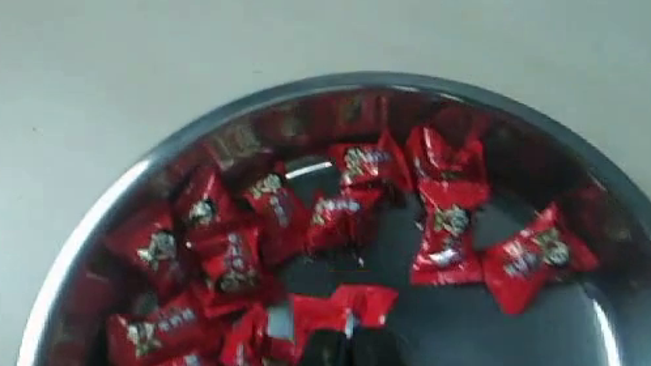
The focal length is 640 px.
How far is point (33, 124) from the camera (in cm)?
31.0
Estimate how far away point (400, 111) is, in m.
0.268
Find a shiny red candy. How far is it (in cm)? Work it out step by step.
Pixel: (544, 250)
Edges: (491, 293), (573, 235)
Span in the image = √((573 − 491)² + (293 − 235)²) = 100 px
Physical span ≈ 3.9 cm
Distance from the camera = focal length × physical span / span in the image = 640 × 3.9 / 100 = 25.0 cm
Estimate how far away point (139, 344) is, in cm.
24.4
